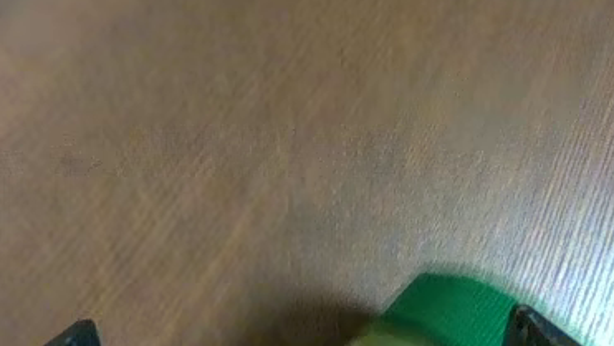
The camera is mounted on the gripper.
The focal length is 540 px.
What's the range from the camera to the point at [543, 111] in centimetres? Just the number. Answer: 23.8
What's the range from the camera to the point at [330, 139] in centimetres? Just the number. Answer: 21.6
What's the range from the camera to the point at [338, 270] in centimetres? Just the number. Answer: 19.7
What's the range from the camera to the point at [273, 191] in centimetres? Just the number. Answer: 20.4
What's the range from the camera to the point at [96, 250] in centimetres? Just the number. Answer: 18.6
